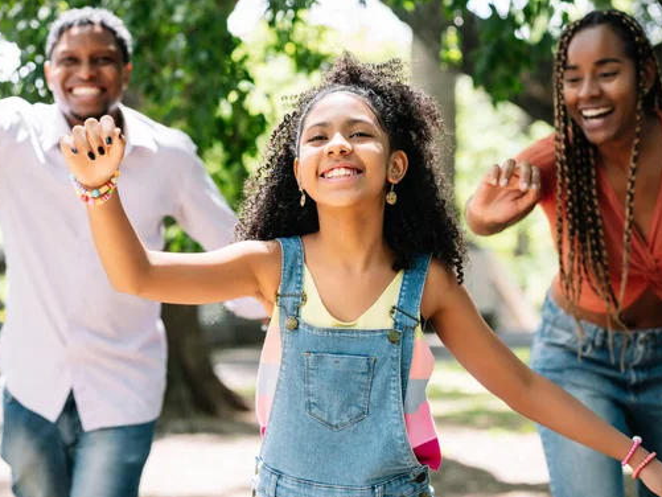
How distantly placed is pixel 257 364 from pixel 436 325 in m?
10.2

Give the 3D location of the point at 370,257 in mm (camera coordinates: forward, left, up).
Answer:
(2947, -101, -22)

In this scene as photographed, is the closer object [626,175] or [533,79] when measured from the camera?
[626,175]

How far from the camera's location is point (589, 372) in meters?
3.68

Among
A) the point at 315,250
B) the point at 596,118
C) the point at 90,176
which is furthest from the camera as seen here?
the point at 596,118

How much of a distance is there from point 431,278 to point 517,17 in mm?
3880

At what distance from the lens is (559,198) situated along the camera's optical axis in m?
3.70

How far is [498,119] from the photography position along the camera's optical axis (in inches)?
1175

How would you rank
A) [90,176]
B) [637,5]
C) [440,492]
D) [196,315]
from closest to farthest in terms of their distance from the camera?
[90,176], [440,492], [196,315], [637,5]

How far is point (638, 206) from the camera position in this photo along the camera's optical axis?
3666mm

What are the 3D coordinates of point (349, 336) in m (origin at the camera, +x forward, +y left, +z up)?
(2.80, -0.04, -0.21)

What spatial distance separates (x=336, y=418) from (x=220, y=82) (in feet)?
11.8

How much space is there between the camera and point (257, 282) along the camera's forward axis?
2.90 m

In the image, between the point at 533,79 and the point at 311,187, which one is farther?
the point at 533,79

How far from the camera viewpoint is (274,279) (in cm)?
290

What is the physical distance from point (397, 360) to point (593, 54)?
1.44 m

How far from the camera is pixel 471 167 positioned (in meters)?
29.8

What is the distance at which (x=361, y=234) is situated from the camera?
9.64ft

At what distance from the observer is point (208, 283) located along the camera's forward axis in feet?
9.03

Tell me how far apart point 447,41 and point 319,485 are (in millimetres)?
6560

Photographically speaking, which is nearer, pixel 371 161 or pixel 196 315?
pixel 371 161

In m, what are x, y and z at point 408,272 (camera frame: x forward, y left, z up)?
(2.94, -0.20, -0.06)

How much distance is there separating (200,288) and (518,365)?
2.80 feet
